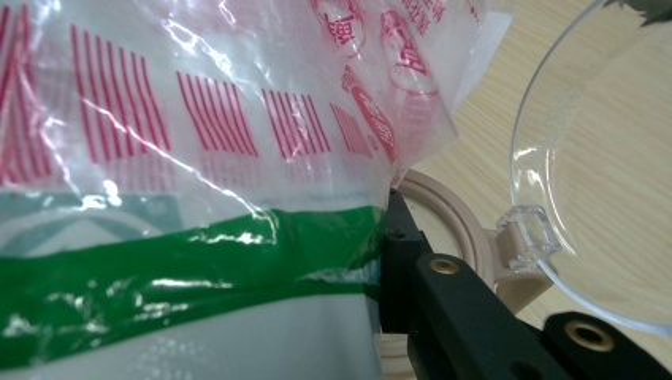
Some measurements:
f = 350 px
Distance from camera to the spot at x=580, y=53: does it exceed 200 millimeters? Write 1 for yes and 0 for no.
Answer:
0
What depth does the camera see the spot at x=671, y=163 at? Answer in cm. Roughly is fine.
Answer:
26 centimeters.
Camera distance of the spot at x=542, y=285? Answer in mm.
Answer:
132 millimeters.
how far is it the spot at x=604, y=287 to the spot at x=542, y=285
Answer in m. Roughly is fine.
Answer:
0.11 meters.
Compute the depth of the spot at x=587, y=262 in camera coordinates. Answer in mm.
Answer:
214 millimeters.
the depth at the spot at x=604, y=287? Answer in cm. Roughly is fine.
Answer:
21 centimeters.
